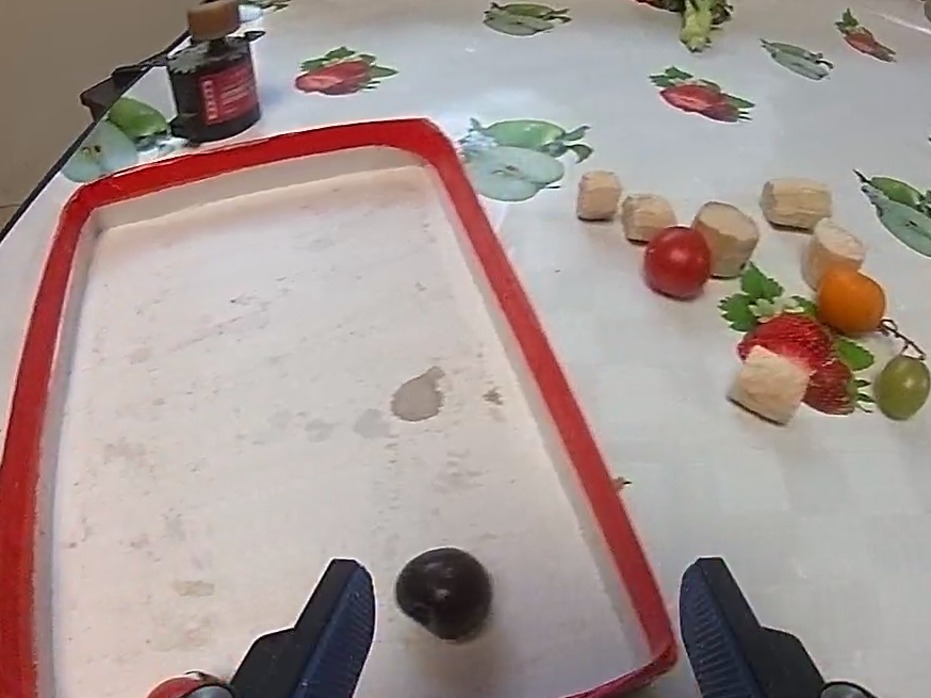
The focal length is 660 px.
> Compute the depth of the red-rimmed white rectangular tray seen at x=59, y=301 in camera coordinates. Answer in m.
0.247m
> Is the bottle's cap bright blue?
No, it's brown.
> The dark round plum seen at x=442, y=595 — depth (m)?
0.183m
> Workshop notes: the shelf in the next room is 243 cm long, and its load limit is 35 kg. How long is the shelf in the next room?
The shelf in the next room is 243 cm long.
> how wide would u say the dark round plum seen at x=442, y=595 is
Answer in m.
0.031m
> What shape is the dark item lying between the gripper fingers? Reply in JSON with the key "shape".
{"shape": "round"}
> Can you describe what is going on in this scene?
A gripper is held over a table covered with a fruit-patterned cloth, above a white tray with a red rim. A dark round fruit lies in the tray, and to the right are several pale, cork-like pieces along with small red, orange and green fruits. A small dark bottle with a red label stands behind the tray.
